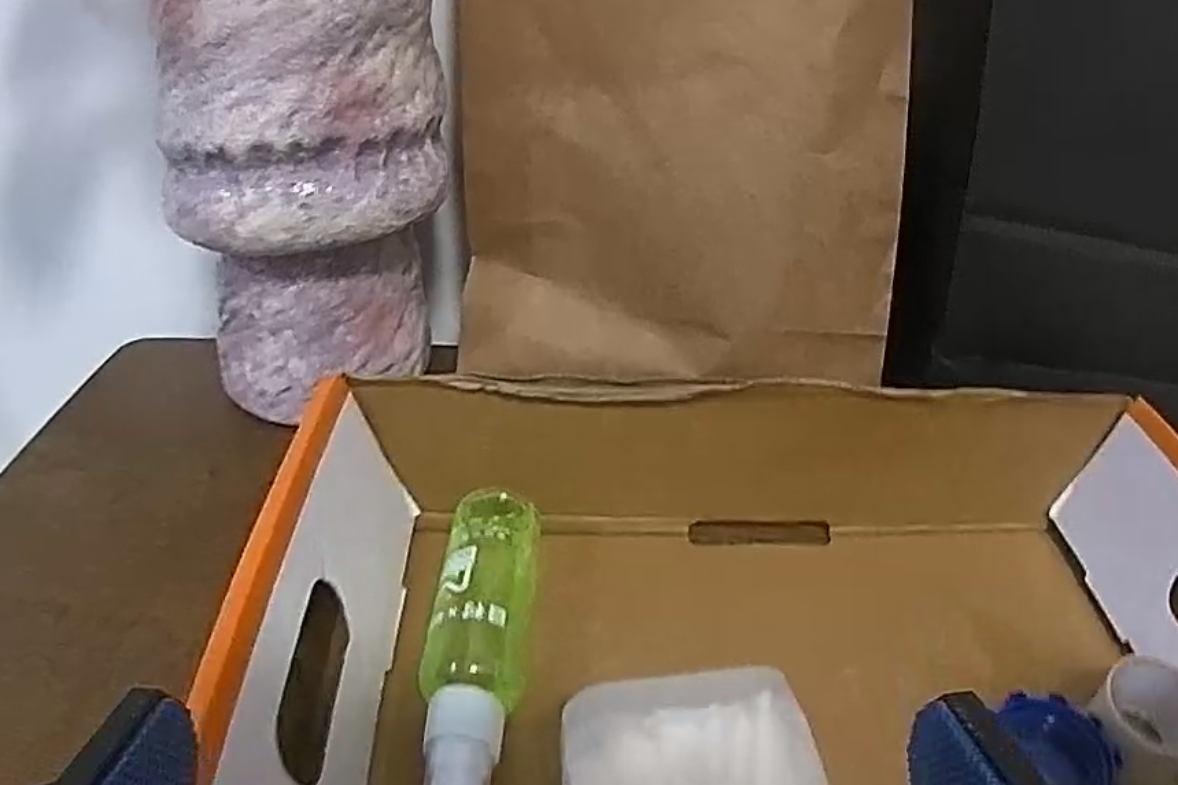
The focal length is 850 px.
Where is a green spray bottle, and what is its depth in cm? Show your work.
Position in the image: (477, 625)
Opposite edges: (420, 653), (524, 678)
Apparent size = √((524 - 420)² + (678 - 653)²) = 107 px
True size ≈ 3.1 cm
Distance from the camera = focal length · true size / apparent size = 850 · 3.1 / 107 = 24.6 cm
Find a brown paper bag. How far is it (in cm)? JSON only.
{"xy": [679, 114], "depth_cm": 33.6}
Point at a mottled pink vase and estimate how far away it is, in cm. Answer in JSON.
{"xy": [303, 128], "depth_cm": 29.4}
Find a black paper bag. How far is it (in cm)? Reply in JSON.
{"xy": [1144, 128], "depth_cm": 26.8}
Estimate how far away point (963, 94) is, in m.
0.289
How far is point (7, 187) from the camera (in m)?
0.440
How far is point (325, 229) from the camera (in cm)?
31.7
